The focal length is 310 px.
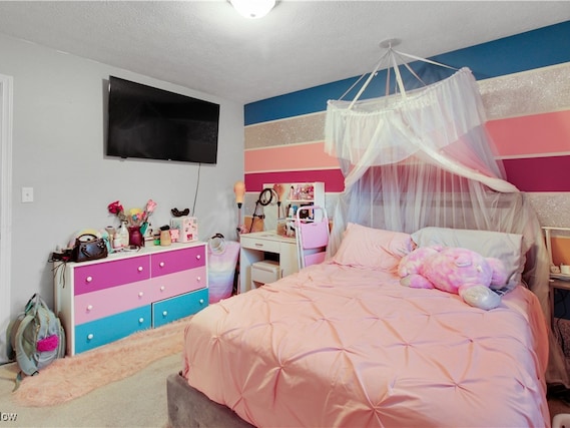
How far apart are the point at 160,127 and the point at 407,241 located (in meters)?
2.66

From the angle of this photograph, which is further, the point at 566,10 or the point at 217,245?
the point at 217,245

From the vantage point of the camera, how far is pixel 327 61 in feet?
9.35

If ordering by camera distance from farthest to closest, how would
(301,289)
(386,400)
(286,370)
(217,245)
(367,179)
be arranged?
(217,245) → (367,179) → (301,289) → (286,370) → (386,400)

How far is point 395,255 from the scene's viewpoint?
252cm

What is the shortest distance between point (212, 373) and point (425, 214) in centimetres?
212

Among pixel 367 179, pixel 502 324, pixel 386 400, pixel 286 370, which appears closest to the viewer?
pixel 386 400

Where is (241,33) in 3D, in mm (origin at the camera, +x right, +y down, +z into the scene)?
(-327, -1364, 2325)

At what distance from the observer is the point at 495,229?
2375 mm

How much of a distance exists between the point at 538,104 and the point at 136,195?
11.8ft

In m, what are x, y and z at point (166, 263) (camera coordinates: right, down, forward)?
(-1.16, 0.48, 3.01)

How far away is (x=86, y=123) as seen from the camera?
9.20ft

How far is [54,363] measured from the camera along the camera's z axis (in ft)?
7.49

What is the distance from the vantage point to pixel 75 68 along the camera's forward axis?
2.71 m

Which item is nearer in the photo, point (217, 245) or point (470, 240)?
point (470, 240)

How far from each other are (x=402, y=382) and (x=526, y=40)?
2.75 meters

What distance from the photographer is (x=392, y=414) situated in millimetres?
983

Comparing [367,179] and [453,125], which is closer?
[453,125]

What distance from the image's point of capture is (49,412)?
183 cm

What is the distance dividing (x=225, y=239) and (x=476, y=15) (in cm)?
335

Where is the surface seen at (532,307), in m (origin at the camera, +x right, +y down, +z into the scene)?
(1.54, 0.58, 1.94)

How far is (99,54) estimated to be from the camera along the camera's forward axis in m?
2.69

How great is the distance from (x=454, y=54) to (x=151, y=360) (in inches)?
141
